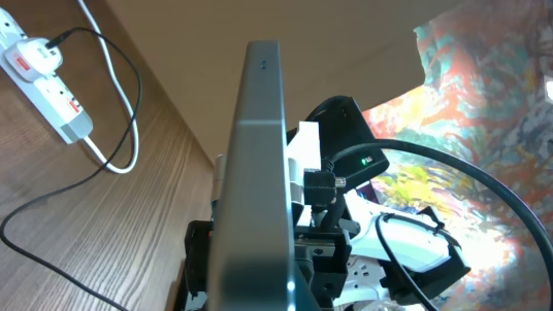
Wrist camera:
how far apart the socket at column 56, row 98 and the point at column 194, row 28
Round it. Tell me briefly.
Somewhere around 44 cm.

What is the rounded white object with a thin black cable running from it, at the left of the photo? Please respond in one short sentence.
It is a plug.

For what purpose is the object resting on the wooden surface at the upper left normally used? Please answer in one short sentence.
It is normally used to supply mains electricity to several devices from one outlet.

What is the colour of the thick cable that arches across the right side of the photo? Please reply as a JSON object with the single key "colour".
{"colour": "black"}

